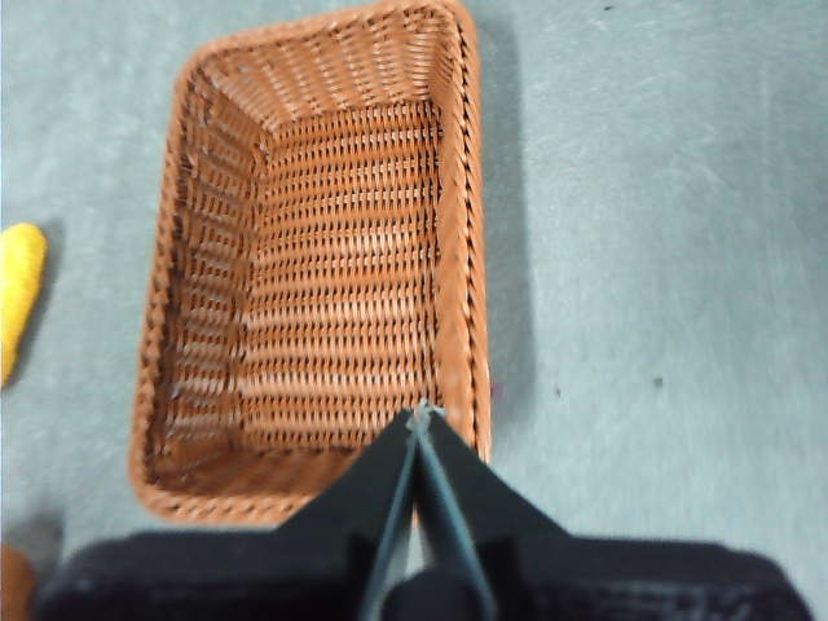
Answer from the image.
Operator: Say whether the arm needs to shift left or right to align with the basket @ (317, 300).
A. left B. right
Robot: A.
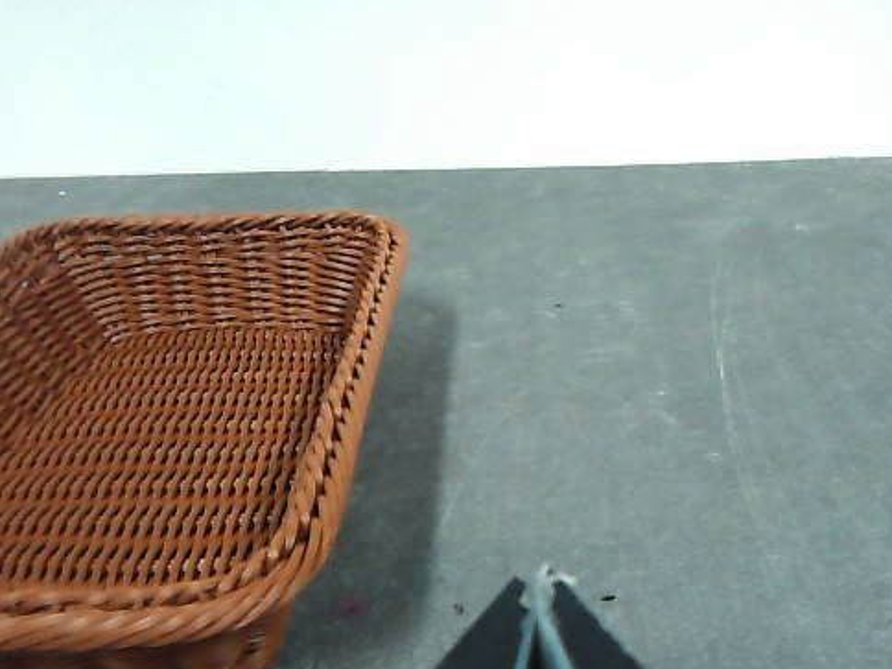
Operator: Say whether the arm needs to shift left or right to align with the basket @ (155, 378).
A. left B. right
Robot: A.
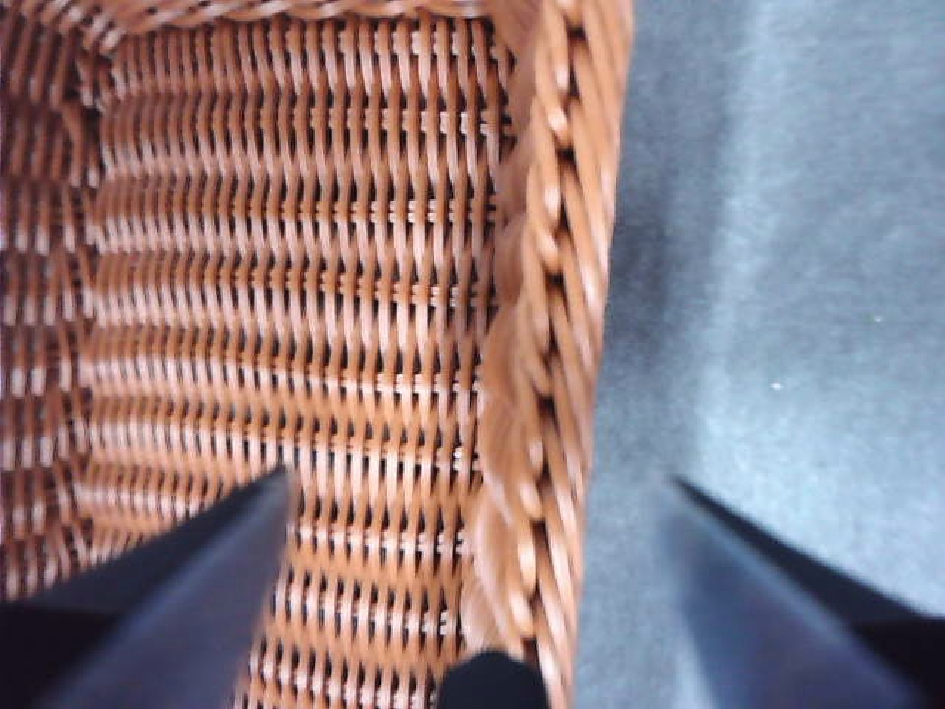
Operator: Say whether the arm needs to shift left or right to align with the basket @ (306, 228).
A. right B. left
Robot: B.
